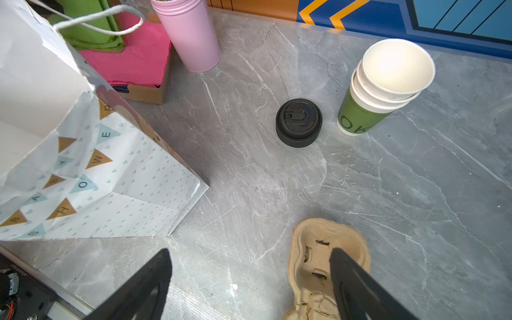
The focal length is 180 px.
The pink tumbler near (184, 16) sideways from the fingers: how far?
The lateral move that lines the hand up with the pink tumbler is 4.8 inches left.
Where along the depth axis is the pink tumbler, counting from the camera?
The distance from the camera to the pink tumbler comes out to 13.7 inches.
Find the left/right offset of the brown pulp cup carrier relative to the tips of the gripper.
Taken left-right from the claw, the brown pulp cup carrier is located 4.3 inches right.
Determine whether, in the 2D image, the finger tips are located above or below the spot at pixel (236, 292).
The finger tips appear above the spot at pixel (236, 292) in the 2D image.
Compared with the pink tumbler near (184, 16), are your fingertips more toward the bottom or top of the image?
The fingertips are nearer the bottom of the image than the pink tumbler near (184, 16).
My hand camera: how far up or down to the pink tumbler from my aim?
Aligning the fingers with the pink tumbler, as seen in the wrist camera, takes a vertical move of 6.1 inches up.
